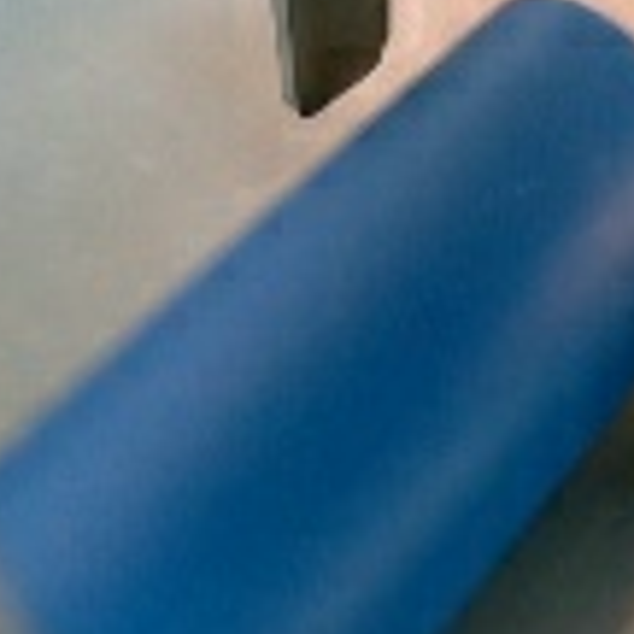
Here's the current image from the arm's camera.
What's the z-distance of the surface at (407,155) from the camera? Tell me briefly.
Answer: About 12 centimeters.
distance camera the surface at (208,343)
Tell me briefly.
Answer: Roughly 11 centimeters from the viewpoint.
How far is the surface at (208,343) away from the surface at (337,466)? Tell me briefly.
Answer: About 2 centimeters.
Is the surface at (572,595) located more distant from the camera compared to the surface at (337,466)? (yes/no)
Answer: Yes
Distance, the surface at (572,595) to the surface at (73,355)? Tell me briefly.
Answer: About 9 centimeters, straight-line.
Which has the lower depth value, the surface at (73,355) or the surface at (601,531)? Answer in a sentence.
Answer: It's the surface at (601,531).
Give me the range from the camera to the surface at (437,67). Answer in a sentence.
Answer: The camera is 14 centimeters from the surface at (437,67).
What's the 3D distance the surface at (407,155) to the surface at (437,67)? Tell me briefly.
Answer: Roughly 2 centimeters in a straight line.
